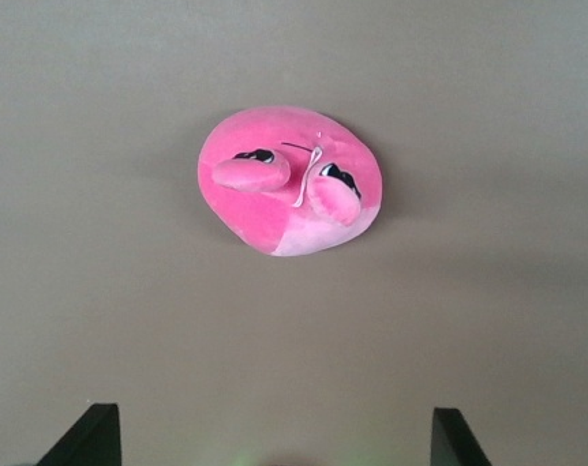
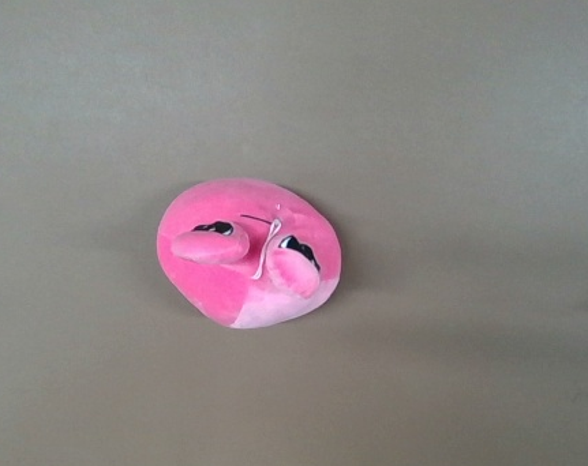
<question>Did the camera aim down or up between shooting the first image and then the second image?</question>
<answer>up</answer>
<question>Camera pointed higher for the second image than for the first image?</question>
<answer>yes</answer>
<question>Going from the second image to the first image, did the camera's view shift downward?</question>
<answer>yes</answer>
